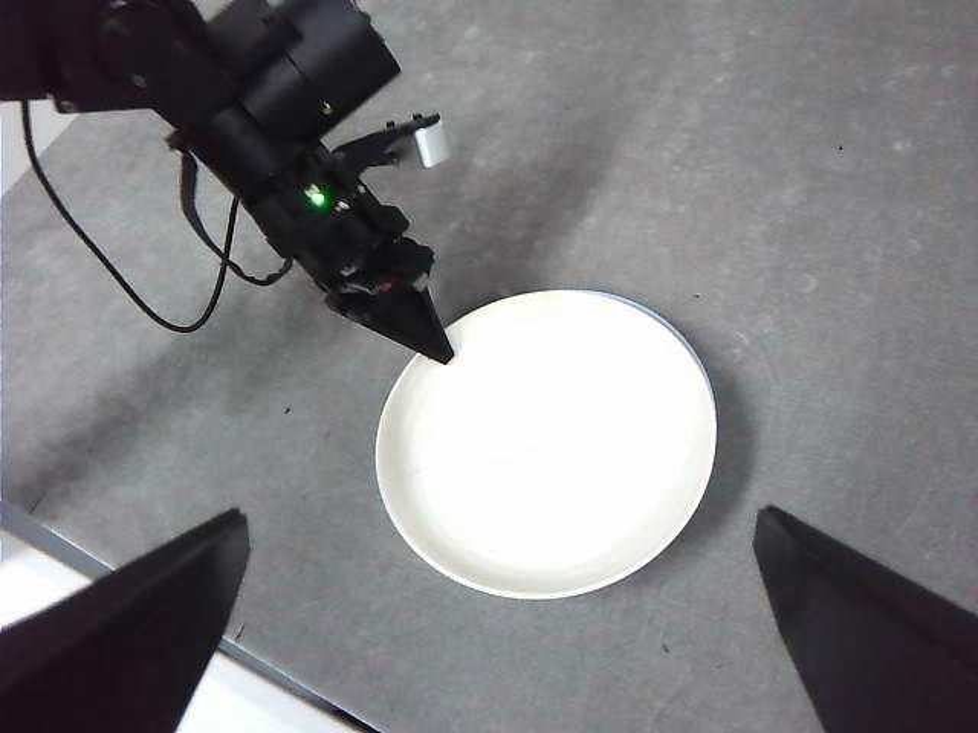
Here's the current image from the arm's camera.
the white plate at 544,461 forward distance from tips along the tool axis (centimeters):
29.4
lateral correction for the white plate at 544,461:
right
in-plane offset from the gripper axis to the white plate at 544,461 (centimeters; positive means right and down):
[2.8, 15.1]
